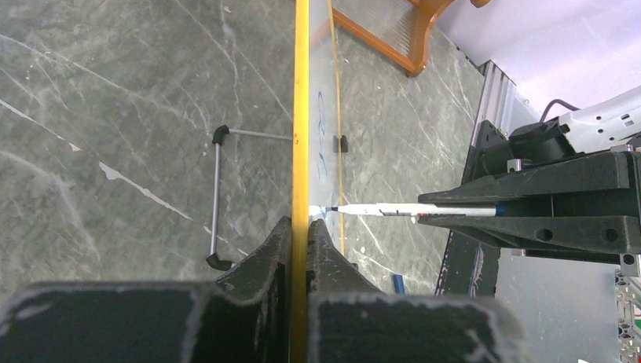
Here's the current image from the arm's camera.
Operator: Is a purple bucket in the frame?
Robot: nope
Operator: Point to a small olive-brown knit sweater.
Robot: I can't tell, because I don't see any small olive-brown knit sweater.
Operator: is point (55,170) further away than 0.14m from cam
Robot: yep
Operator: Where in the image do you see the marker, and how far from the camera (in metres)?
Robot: (410,208), 0.257m
